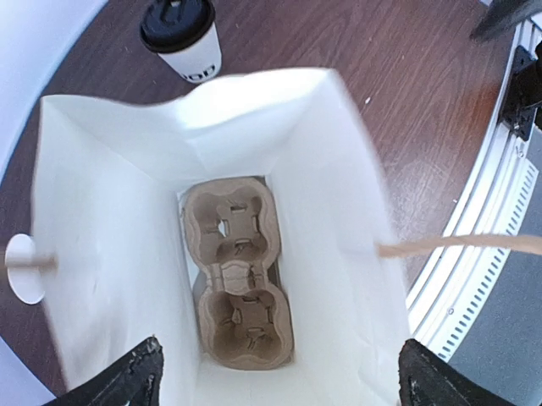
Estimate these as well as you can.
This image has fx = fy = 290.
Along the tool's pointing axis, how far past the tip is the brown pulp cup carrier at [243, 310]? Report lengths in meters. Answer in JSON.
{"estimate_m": 0.192}
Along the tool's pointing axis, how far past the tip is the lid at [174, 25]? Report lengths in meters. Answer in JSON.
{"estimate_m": 0.236}
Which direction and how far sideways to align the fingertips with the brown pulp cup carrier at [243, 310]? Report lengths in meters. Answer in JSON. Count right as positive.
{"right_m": -0.046}
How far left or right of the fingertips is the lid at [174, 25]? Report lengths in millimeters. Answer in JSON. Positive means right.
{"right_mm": -113}
